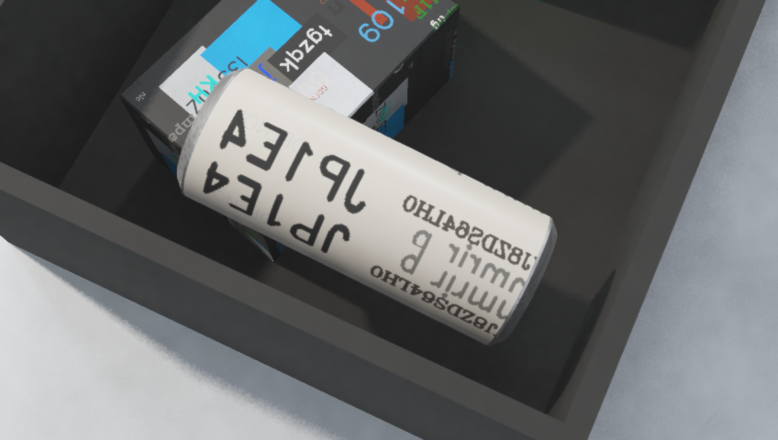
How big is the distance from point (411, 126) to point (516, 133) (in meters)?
0.049

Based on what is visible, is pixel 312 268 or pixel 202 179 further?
pixel 312 268

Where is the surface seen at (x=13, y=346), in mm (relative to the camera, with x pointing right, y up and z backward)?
(-166, -56, -460)

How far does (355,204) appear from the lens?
1.183 ft

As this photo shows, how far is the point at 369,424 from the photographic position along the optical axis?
1.466 feet

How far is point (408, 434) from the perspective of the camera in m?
0.445

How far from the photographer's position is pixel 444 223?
14.20 inches

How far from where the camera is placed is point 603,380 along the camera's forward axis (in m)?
0.332

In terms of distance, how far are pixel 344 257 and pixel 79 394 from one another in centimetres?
15.8

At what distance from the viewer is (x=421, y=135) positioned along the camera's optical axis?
19.22 inches

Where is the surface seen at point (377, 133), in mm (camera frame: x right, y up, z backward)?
(-4, 32, -381)

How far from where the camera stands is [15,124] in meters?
0.423

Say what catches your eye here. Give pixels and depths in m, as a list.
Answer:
- can (366, 205): 0.360 m

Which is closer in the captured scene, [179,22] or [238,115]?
[238,115]

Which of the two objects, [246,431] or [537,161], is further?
[537,161]

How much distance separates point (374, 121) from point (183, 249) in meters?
0.130

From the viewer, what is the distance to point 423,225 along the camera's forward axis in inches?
14.18

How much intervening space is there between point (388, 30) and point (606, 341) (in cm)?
16.8
